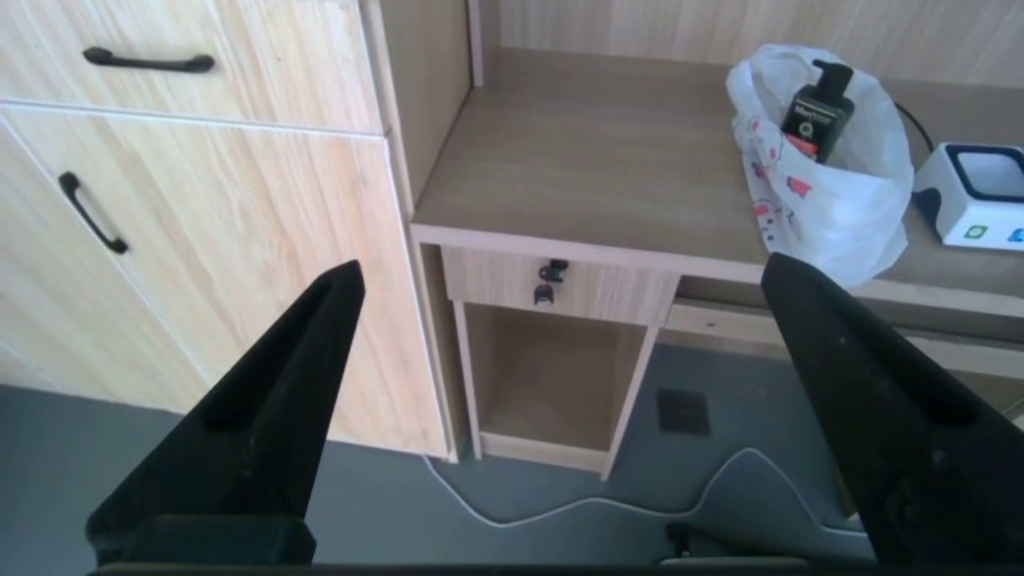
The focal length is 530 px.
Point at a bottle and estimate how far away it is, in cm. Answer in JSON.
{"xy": [820, 112], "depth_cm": 55.1}
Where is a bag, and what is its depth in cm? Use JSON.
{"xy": [829, 208], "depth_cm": 43.8}
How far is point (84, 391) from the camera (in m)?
1.024
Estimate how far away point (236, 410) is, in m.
0.087
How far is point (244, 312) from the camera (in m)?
0.710
